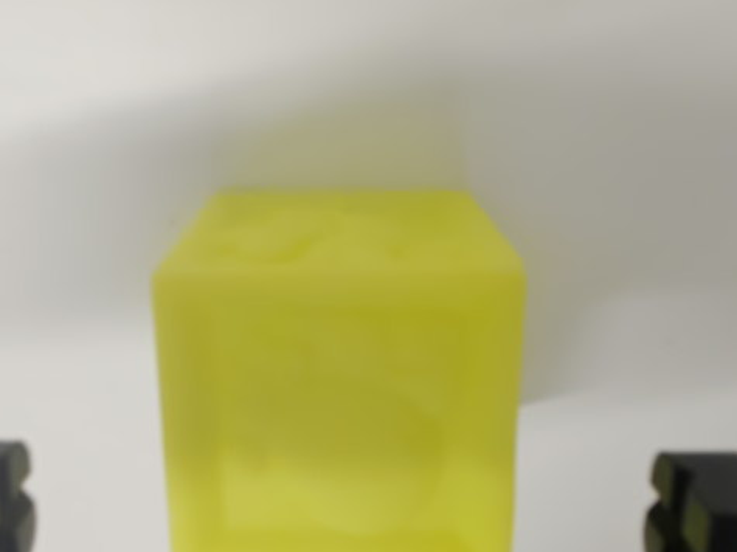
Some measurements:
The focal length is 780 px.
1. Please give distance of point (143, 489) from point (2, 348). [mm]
about 44 millimeters
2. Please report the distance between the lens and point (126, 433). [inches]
about 7 inches
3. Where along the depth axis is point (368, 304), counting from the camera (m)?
about 0.11 meters
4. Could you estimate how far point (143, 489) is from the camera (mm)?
about 178 millimeters
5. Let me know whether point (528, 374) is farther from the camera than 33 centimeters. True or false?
false
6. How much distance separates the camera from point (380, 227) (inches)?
about 5 inches
